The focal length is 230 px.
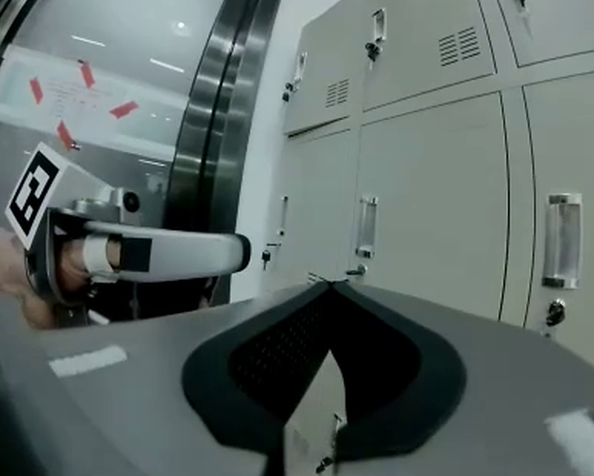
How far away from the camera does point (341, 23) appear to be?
0.461m

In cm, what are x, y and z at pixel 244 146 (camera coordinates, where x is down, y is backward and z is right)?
(-25.9, -64.2, -15.9)

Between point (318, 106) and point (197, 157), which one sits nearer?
point (318, 106)

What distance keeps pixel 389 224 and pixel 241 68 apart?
0.629 metres

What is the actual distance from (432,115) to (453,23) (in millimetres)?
185

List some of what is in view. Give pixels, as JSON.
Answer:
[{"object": "lockers", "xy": [584, 200]}]

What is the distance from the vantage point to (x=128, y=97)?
611 millimetres

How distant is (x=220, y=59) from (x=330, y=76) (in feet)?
1.694

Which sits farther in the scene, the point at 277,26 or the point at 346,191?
the point at 277,26

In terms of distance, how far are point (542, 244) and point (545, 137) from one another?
5.17 inches

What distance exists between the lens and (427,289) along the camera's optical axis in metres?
0.316

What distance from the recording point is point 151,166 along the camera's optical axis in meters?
0.702

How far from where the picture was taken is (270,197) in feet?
2.369

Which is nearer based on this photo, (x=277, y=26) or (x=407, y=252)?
(x=407, y=252)

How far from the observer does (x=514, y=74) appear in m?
0.173

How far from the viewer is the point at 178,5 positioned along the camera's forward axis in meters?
0.587

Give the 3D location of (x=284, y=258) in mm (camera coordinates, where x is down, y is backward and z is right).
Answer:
(56, -645, -33)

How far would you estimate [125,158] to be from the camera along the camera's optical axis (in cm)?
65.5
